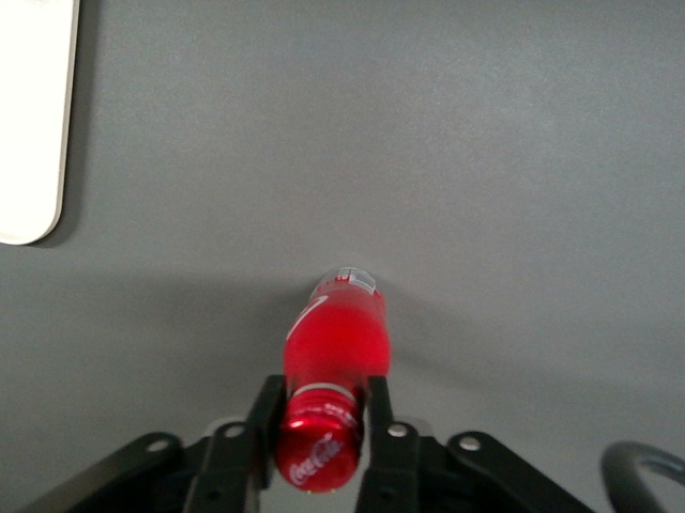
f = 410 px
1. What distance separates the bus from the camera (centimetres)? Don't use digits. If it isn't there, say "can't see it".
can't see it
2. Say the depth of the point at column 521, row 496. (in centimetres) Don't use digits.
eight centimetres
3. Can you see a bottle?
yes
